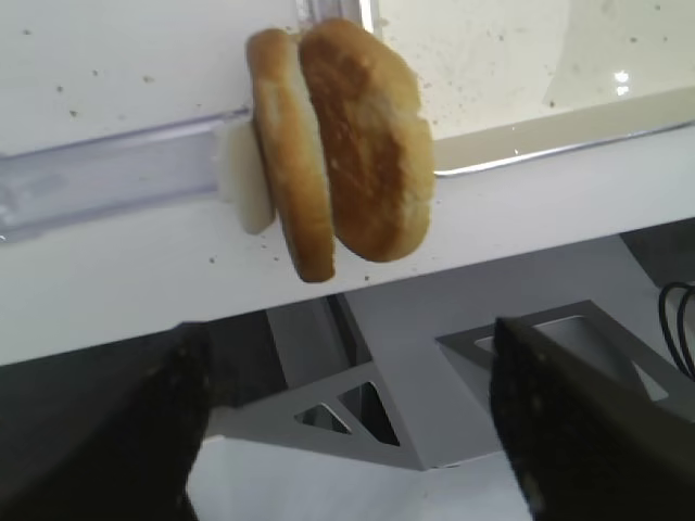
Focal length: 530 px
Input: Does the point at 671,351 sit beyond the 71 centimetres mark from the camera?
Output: nope
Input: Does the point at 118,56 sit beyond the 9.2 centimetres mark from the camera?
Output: yep
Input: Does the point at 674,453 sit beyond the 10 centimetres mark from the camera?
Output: nope
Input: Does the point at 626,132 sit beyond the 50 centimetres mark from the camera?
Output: nope
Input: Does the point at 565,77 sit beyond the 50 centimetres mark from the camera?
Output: nope
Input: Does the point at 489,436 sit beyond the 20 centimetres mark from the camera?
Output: yep
